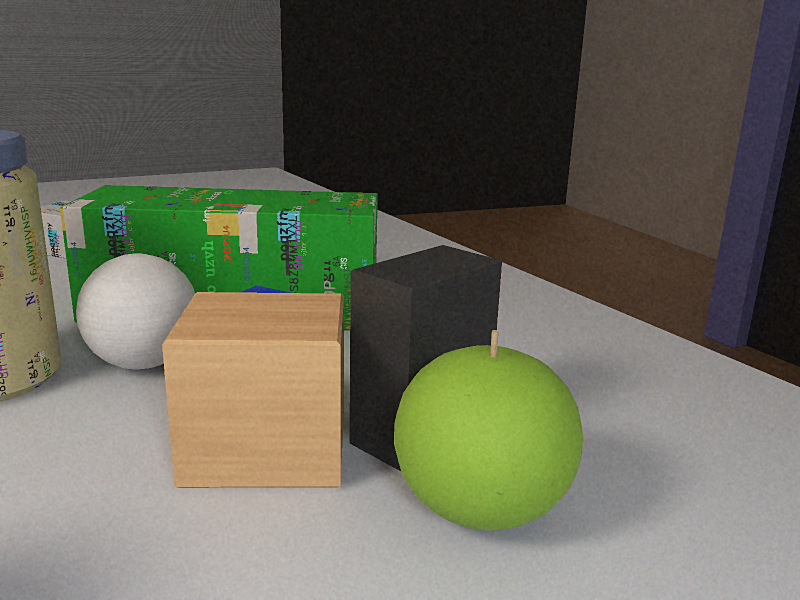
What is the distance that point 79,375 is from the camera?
40.5 cm

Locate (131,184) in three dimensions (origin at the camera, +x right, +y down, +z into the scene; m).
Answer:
(-0.330, -0.142, 0.904)

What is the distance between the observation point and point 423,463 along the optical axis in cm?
26.5

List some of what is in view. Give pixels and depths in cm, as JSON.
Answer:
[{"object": "box", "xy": [412, 330], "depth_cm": 30.0}, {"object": "ball", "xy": [132, 309], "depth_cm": 37.9}]

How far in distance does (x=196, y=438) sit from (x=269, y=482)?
3.6cm

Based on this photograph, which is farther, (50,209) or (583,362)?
(50,209)

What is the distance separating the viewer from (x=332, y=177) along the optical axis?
347.0cm

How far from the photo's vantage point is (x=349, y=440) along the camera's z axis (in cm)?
34.3

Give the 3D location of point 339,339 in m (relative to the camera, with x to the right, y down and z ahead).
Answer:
(-0.024, 0.016, 0.293)

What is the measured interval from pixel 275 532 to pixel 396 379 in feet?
0.256

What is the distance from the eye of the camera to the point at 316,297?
1.102 feet

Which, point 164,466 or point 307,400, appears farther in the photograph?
point 164,466

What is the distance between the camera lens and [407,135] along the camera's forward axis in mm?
3544

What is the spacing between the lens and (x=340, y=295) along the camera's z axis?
0.339 m

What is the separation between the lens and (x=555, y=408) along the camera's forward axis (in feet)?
0.867

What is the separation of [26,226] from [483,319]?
227 mm

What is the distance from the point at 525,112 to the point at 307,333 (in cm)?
364.6
